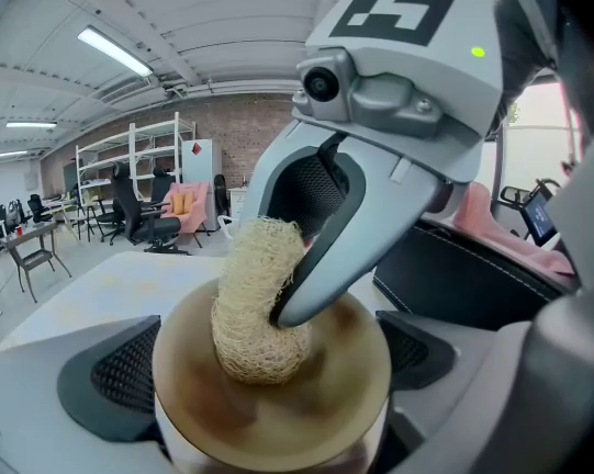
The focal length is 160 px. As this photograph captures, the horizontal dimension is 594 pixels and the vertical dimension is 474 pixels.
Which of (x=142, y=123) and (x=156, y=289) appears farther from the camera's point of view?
(x=142, y=123)

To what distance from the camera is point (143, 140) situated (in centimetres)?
226.5

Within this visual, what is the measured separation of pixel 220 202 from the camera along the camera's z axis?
8.564 ft

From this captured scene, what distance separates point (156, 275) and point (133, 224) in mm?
1638

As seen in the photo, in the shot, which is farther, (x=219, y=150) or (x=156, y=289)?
(x=219, y=150)

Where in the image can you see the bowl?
(270, 412)

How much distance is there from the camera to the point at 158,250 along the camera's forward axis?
151.1cm

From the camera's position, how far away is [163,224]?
4.474 feet

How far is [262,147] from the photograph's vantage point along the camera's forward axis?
2776 millimetres

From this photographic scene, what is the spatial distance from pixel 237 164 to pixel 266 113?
108.4cm

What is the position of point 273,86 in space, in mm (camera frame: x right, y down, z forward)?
(-305, -2495, 2147)

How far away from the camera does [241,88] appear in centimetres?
212.7

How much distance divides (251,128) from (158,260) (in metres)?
3.216

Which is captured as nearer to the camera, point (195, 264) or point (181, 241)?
point (195, 264)

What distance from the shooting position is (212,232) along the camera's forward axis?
255.2 cm

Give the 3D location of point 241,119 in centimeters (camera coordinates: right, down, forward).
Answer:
(-97.5, -219.2, 255.2)

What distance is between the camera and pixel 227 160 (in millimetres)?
2765

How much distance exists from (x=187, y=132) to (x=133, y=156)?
1103 mm
